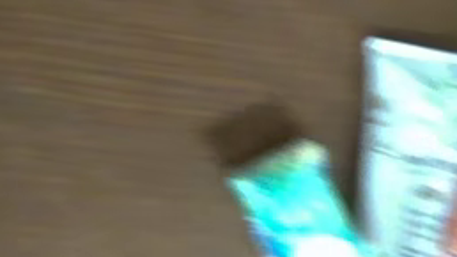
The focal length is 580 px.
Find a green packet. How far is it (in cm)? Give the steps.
Location: (298, 217)
Edge pixels: (255, 238), (341, 199)
Apparent size = sqrt((341 - 255)^2 + (238 - 199)^2) = 94 px
True size: about 5.3 cm
Distance from the camera = focal length * true size / apparent size = 580 * 5.3 / 94 = 32.7 cm
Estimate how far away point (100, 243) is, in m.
0.335
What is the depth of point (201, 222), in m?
0.342
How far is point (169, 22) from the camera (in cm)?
34.2
